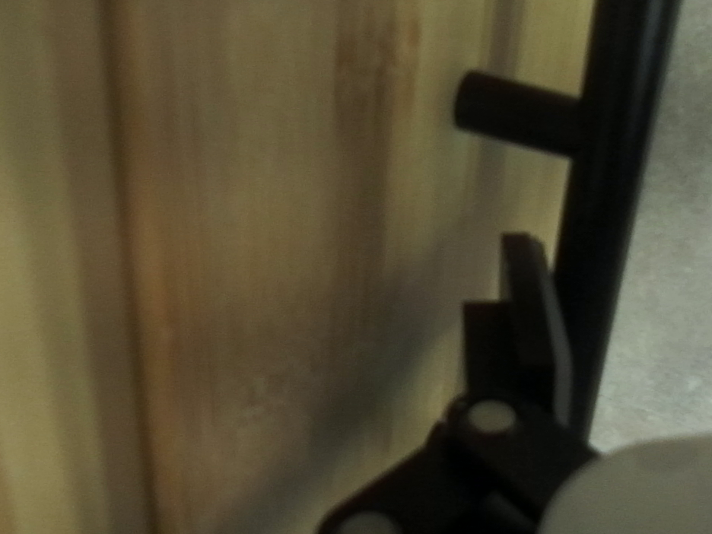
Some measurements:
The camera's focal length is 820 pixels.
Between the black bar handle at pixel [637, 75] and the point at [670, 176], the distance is ten centimetres.
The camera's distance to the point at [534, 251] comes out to fourteen centimetres.
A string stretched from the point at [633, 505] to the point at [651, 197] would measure fifteen centimetres.
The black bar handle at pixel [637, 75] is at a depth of twelve centimetres.
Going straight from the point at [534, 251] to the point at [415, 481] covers five centimetres.
